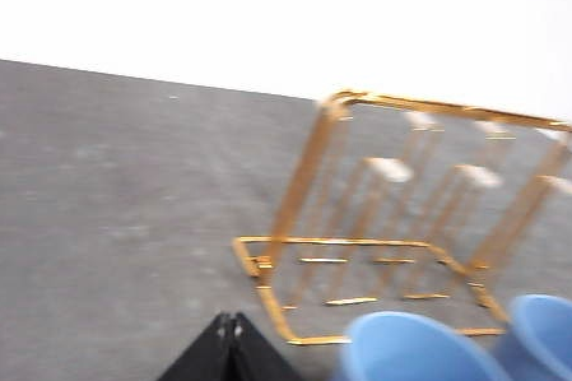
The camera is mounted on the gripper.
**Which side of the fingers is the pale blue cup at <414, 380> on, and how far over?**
10.2 cm right

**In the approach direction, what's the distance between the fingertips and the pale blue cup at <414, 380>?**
about 15.3 cm

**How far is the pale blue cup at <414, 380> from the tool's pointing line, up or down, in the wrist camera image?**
12.5 cm down

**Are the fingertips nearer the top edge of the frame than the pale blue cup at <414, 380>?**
yes

